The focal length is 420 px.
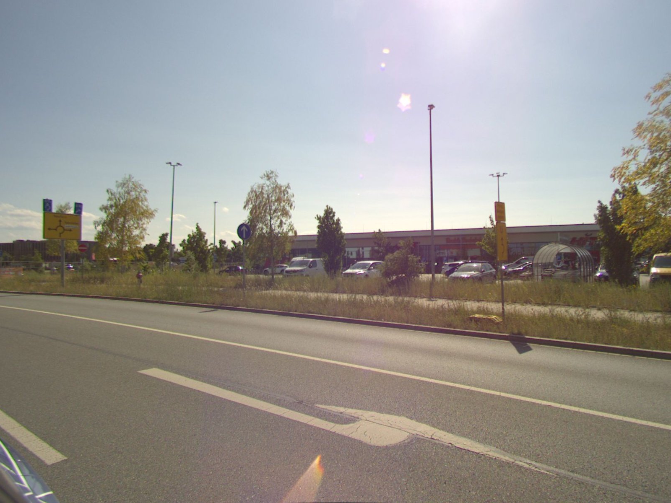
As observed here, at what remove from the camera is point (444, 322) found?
10.1m

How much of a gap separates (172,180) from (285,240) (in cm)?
1960

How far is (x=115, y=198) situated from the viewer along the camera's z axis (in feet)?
105

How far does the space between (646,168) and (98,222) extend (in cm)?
3224

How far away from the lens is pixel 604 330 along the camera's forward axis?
868 cm

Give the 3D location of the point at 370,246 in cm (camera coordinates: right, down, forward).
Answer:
(604, -90, 7148)

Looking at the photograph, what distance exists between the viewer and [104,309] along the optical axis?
1353 centimetres

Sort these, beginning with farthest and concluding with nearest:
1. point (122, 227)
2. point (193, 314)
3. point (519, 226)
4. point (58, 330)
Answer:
point (519, 226)
point (122, 227)
point (193, 314)
point (58, 330)

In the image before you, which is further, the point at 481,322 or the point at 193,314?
the point at 193,314

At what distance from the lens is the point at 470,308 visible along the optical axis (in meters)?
11.3

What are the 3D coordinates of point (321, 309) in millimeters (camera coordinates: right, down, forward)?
(-419, 1657, 12220)

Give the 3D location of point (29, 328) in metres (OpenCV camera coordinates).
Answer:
(-6.60, 1.62, 9.14)

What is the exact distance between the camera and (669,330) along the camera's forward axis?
25.4ft

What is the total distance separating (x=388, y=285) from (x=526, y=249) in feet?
169

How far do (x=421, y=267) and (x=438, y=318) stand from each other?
7988mm

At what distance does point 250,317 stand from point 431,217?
50.2ft

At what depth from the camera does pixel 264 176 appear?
2312cm

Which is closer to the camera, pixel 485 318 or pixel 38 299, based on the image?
pixel 485 318

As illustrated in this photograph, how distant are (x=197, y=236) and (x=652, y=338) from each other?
3243cm

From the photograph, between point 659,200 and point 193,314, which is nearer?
point 193,314

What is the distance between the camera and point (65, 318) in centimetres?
1114

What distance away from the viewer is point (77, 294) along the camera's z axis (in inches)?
759

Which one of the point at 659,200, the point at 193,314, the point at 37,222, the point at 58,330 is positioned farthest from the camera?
the point at 37,222
